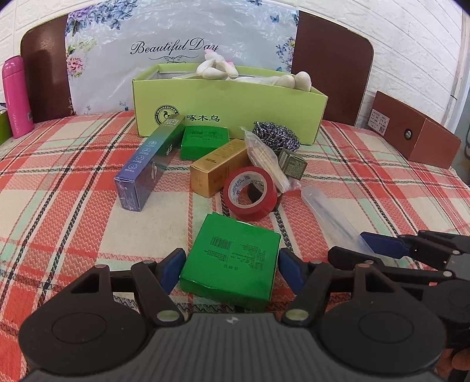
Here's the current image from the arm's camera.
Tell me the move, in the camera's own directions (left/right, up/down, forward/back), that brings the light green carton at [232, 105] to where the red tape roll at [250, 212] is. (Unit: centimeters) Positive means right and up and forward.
(1.5, -13.8, -9.2)
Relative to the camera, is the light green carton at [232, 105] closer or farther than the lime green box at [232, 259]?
farther
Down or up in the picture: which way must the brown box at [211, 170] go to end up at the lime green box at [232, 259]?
down
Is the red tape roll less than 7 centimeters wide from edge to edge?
yes
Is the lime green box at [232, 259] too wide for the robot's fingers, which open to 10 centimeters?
no
